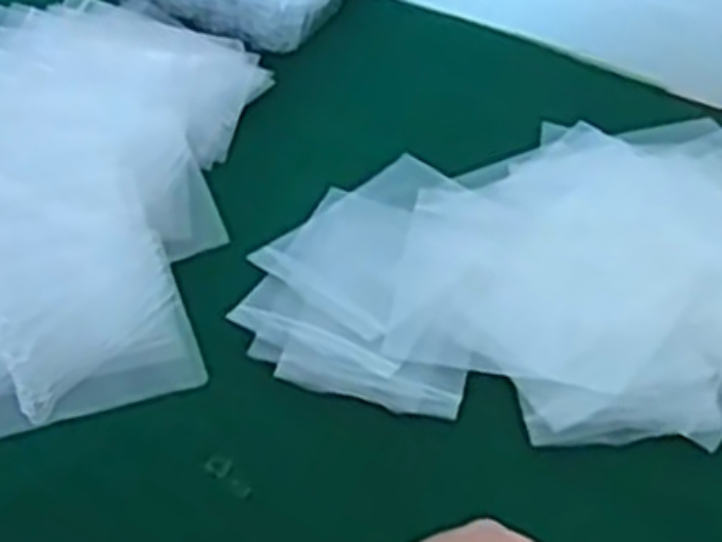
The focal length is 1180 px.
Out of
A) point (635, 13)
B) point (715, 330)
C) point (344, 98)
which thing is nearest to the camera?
point (715, 330)

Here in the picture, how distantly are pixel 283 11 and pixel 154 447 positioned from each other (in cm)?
29.3

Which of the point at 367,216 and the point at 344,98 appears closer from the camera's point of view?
the point at 367,216

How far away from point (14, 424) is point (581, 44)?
449mm

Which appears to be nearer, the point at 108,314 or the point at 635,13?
the point at 108,314

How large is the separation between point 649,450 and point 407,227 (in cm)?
15.9

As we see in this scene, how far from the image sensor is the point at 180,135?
604mm

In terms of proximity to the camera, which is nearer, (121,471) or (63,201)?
(121,471)

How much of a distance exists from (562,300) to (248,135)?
19.9 cm

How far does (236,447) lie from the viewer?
51.0 cm

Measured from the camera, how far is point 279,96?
673mm

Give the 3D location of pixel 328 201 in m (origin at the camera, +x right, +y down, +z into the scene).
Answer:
(-0.017, -0.037, 0.618)

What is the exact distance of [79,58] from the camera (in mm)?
619

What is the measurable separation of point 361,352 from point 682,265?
0.162 meters

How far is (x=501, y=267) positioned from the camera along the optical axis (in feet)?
1.898

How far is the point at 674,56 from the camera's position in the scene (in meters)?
0.757

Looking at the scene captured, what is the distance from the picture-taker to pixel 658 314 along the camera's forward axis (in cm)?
55.3

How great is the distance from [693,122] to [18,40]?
1.240 feet

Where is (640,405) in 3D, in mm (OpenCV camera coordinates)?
(119, 56, 523)

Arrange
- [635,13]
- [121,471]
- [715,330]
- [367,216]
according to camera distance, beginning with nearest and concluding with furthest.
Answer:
[121,471] < [715,330] < [367,216] < [635,13]

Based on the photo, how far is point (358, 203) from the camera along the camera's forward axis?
61.4 centimetres

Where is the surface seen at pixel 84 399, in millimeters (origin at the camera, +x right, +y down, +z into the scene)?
(-119, 55, 510)

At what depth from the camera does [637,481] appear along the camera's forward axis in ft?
1.675
